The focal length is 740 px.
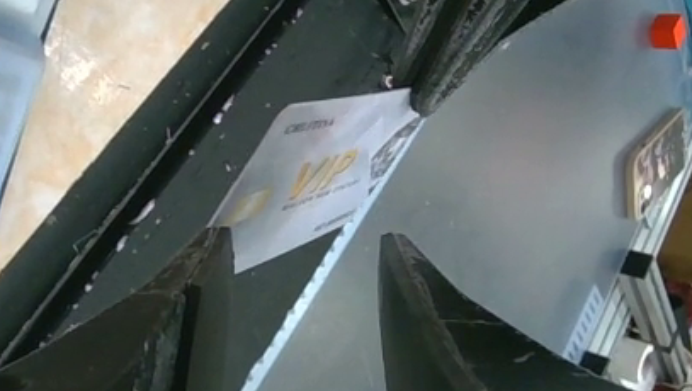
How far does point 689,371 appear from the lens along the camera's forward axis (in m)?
0.951

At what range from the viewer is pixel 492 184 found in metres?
0.561

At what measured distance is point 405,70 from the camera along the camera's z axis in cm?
17.7

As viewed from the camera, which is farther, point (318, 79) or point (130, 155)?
point (318, 79)

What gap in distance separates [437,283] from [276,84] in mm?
280

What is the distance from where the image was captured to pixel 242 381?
1.298ft

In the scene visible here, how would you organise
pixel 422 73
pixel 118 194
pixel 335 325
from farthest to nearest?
pixel 335 325 > pixel 118 194 > pixel 422 73

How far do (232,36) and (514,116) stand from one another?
0.920 ft

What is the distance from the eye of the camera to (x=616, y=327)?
810mm

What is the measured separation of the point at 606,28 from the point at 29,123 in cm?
54.0

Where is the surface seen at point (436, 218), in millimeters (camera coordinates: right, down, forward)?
(61, 15, 512)

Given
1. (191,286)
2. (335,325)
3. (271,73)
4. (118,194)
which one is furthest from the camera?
(335,325)

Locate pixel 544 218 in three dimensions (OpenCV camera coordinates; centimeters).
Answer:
(16.7, 1.9, 63.7)

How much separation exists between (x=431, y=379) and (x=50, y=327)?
10.45 inches

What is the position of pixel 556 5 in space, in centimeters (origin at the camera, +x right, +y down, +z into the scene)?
(5.5, -5.0, 19.3)

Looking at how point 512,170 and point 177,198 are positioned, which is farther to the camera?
point 512,170

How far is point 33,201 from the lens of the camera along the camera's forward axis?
293 millimetres

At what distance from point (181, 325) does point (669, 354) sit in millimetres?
906

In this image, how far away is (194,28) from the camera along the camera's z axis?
337mm

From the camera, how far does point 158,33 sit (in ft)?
1.057

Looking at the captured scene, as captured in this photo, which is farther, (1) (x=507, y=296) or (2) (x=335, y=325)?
(1) (x=507, y=296)

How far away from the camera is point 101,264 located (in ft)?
1.059

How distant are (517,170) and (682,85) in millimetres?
368
